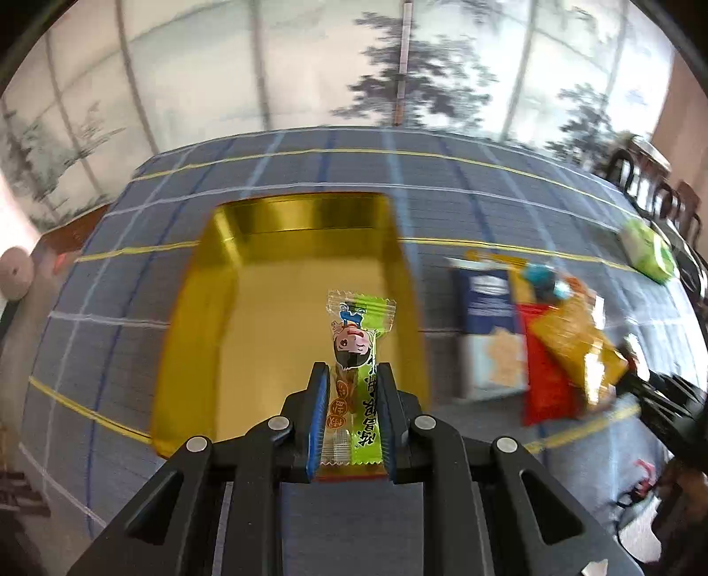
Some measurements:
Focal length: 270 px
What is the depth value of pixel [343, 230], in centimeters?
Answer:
28.0 cm
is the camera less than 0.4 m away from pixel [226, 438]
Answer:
Yes
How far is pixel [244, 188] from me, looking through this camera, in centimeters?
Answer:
33.6 cm
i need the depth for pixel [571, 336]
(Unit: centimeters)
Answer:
17.6 cm
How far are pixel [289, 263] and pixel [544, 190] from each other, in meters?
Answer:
0.444 m
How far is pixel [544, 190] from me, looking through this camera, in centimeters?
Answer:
36.7 cm
